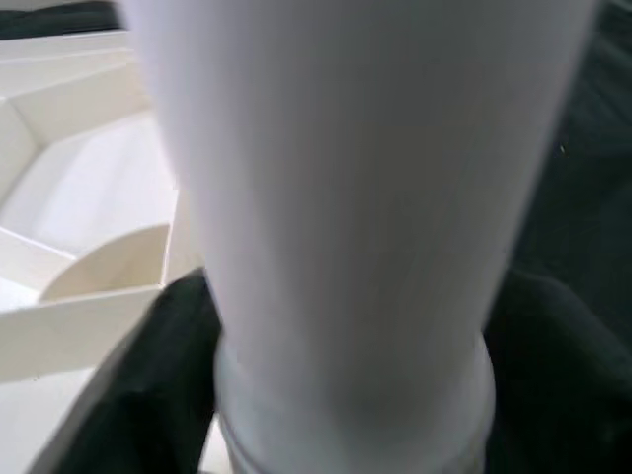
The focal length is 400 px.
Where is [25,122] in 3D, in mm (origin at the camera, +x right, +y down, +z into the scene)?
(-193, -73, 262)

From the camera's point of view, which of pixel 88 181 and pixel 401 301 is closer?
pixel 401 301

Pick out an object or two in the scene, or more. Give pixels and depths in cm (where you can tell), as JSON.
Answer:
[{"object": "white ribbed plastic tabletop underside", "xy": [89, 238]}, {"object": "thick white cylindrical table leg", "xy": [355, 227], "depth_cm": 4.7}]

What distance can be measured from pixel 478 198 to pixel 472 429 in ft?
0.119

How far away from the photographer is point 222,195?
5.3cm

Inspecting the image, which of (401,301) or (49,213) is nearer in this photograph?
(401,301)

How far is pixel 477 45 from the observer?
0.037 m

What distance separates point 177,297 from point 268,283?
20 millimetres

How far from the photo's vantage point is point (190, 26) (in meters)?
0.045

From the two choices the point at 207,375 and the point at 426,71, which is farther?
the point at 207,375

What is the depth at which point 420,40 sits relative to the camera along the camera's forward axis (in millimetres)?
37

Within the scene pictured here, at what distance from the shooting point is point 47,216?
0.209m

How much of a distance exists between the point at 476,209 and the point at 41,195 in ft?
0.830

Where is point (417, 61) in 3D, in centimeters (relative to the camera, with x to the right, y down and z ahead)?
(1.0, -1.6, 3.8)

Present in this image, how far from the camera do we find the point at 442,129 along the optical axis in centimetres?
4.1

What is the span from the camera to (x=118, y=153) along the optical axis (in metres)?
0.256

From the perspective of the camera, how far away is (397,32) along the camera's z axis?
3.6 centimetres
